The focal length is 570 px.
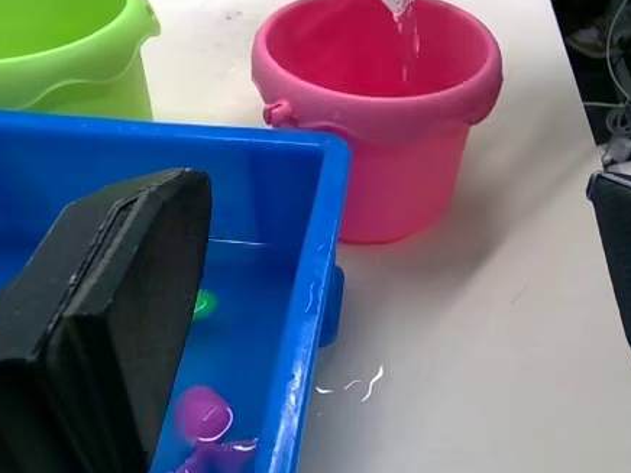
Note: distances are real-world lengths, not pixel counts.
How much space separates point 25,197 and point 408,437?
195 mm

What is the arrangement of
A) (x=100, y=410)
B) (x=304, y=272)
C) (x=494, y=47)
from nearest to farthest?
1. (x=100, y=410)
2. (x=304, y=272)
3. (x=494, y=47)

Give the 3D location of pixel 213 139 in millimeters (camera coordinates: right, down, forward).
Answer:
(-40, -38, 227)

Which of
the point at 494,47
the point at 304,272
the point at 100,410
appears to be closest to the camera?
the point at 100,410

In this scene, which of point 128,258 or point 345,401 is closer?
point 128,258

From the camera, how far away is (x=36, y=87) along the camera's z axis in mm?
250

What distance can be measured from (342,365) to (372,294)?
0.042m

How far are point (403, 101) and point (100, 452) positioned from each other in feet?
0.611

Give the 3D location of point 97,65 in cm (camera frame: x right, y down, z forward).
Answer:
(-9.8, -7.7, 26.2)

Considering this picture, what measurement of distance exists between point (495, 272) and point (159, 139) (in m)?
0.172

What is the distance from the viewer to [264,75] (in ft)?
0.814

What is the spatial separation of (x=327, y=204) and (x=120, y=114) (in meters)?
0.139

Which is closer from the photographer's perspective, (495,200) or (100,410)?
(100,410)

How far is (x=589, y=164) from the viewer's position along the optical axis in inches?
13.32

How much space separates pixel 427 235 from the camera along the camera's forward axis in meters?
0.301

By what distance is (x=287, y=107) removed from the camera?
23.9cm

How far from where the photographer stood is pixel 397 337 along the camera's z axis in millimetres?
258

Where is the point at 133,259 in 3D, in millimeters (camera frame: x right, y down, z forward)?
(-20, 3, 66)

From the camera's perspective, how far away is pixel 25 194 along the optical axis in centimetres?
26.0

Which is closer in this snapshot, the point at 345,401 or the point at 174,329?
the point at 174,329

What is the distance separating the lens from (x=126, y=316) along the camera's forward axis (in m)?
0.064

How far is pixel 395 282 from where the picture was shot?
280 mm

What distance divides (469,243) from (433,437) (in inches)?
4.36
